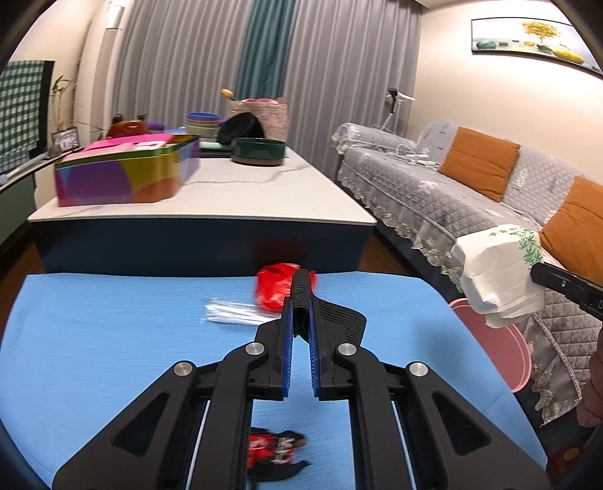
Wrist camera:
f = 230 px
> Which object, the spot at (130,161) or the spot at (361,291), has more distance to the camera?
The spot at (361,291).
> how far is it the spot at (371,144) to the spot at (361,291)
156.1 centimetres.
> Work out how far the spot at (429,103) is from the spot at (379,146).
86.5 centimetres.
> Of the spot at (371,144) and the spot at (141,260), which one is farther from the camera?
The spot at (371,144).
